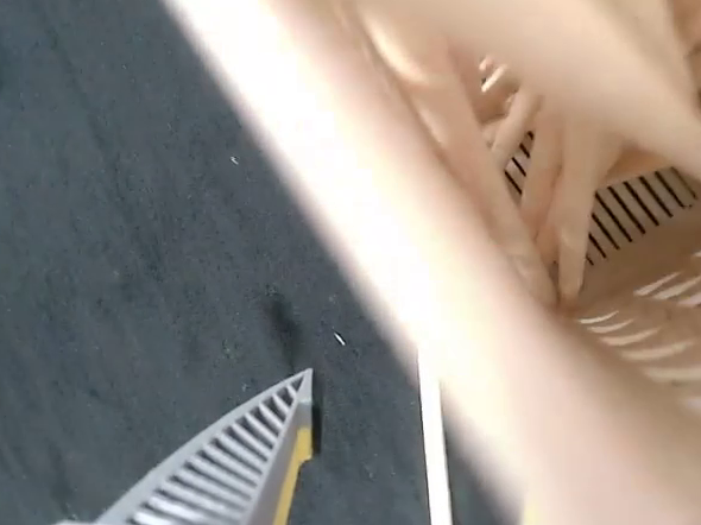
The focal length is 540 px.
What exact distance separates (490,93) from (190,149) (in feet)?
0.265

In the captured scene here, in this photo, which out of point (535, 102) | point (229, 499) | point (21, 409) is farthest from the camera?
point (21, 409)

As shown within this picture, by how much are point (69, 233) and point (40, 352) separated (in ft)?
0.135

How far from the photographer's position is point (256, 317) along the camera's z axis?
6.15 inches

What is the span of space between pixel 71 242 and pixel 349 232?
3.32 inches

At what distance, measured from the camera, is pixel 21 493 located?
0.185 metres

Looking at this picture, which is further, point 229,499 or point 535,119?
point 535,119

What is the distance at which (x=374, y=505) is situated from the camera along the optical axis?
163 millimetres

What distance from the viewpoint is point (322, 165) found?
0.144 metres

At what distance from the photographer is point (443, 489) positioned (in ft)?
0.519

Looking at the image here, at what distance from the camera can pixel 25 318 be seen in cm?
16.8

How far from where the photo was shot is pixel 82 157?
0.506 feet

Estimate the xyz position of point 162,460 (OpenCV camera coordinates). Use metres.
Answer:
(-0.060, 0.063, 0.172)

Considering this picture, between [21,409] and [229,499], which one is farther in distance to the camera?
[21,409]

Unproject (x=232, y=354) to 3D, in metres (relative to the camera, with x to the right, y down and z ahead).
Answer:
(-0.035, 0.027, 0.160)

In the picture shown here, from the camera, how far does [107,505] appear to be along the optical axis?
18.0 cm

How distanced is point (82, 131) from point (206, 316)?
6.3cm

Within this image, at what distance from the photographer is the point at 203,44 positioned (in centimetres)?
14.2

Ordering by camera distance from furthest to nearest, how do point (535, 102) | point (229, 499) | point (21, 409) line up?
point (21, 409)
point (535, 102)
point (229, 499)

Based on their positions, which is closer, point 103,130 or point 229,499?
point 229,499

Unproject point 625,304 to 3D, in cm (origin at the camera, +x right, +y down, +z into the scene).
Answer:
(7.0, 1.1, 13.9)

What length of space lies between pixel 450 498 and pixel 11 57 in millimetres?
180

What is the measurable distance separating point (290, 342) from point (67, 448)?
8.7 centimetres
